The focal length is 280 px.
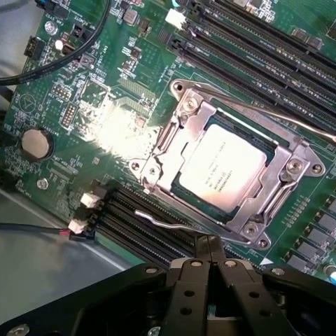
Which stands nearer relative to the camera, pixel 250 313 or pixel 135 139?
pixel 250 313

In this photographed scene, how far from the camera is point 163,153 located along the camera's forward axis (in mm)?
168

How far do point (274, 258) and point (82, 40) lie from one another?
177 mm

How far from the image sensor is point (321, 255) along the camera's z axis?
0.162 m

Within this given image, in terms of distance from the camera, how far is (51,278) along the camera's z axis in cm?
19.4

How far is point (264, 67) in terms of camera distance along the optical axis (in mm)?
150

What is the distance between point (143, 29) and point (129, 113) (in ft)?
0.162

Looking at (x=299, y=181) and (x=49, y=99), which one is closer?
(x=299, y=181)

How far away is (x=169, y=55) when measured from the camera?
162mm

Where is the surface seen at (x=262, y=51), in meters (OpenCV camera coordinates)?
(0.052, -0.064, 0.148)

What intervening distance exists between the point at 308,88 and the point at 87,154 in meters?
0.141

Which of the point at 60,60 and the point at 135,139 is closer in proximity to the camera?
the point at 60,60

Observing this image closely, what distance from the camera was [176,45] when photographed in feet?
0.480

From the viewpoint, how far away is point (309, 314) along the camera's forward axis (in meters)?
0.088

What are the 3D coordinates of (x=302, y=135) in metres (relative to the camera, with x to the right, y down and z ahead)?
(0.077, -0.019, 0.152)

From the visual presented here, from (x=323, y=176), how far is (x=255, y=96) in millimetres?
61

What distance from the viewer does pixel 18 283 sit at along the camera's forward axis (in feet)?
0.656
